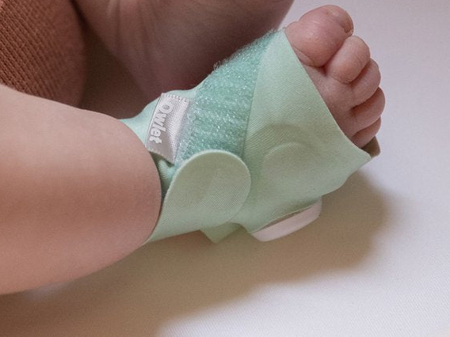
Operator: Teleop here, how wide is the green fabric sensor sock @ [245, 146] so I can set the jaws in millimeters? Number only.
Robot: 58
